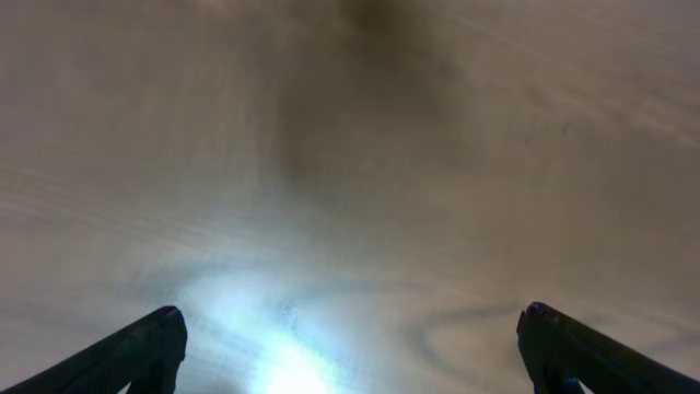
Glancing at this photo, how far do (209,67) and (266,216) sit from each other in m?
0.12

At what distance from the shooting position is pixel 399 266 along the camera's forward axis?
0.29 meters

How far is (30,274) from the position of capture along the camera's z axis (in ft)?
0.83

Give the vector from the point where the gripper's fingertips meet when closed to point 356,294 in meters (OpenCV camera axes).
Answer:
(0.004, 0.046, 0.194)

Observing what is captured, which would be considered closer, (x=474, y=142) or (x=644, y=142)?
(x=474, y=142)

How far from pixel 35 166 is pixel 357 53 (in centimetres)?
25.1

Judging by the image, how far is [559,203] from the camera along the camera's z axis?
0.32m

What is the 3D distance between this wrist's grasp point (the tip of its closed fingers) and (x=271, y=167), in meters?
0.20

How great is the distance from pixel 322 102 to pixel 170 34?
0.404 ft

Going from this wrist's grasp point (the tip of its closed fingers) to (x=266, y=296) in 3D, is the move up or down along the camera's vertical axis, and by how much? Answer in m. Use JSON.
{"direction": "down", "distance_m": 0.043}

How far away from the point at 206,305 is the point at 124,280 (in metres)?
0.06

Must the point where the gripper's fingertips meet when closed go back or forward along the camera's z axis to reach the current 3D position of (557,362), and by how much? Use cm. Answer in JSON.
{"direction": "back", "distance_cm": 1.7}

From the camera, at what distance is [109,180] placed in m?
0.26

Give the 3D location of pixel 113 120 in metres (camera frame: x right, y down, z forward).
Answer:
(-0.176, -0.056, 0.259)

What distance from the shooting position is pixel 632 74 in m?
0.33

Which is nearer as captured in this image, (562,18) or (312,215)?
(312,215)

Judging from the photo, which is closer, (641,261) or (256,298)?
(256,298)

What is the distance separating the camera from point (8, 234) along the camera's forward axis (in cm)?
24.9

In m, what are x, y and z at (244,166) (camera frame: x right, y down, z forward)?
(-0.083, -0.024, 0.274)

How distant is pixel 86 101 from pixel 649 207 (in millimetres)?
486

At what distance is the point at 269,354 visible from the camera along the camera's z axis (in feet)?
0.92

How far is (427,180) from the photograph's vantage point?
0.975ft

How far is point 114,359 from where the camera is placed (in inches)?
2.68

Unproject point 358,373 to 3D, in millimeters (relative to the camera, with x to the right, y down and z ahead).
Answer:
(5, 145, 291)

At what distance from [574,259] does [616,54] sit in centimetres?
19.3
